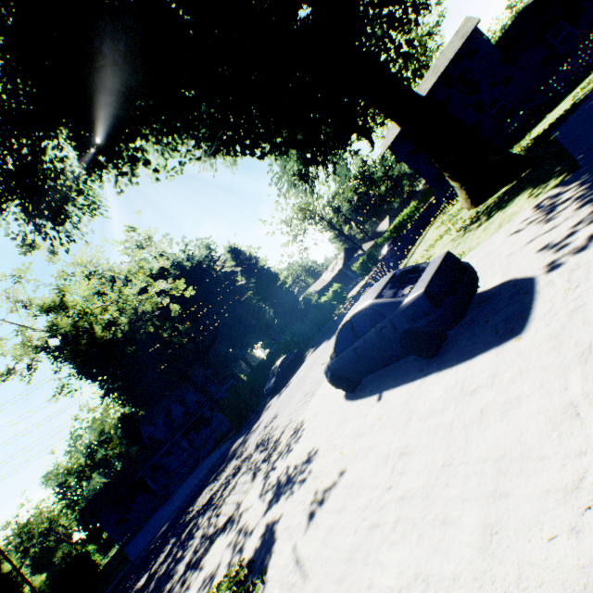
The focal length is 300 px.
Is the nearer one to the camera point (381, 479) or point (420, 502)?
point (420, 502)

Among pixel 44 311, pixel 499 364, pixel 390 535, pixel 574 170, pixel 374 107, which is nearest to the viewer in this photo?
pixel 390 535

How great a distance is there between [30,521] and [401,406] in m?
95.2

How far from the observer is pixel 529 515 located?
7.38ft

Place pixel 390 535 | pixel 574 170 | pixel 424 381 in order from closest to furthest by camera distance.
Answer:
pixel 390 535 < pixel 424 381 < pixel 574 170

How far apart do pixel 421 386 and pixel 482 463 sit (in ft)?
7.40

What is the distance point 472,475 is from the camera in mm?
2939

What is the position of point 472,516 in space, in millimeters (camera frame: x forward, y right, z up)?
(2617, 1550, -1942)

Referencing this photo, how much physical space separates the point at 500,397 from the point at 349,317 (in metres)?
3.70

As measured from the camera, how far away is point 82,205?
47.5 ft

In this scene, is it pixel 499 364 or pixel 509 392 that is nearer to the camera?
pixel 509 392

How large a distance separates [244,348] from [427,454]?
6867 centimetres

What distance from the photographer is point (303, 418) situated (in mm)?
10430

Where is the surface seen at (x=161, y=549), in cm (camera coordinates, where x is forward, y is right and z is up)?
(1331, -605, -1138)

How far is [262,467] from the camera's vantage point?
9.81 meters

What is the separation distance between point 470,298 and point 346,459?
3.70m

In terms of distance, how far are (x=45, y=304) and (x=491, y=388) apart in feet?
95.3

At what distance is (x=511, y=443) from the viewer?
2850 millimetres

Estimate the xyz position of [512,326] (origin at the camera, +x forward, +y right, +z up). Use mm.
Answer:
(4305, 3141, -437)

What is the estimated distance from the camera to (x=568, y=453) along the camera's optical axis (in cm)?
236

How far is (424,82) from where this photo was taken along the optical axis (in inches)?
1118

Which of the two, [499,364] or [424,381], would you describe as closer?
[499,364]

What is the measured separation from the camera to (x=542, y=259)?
16.7 feet
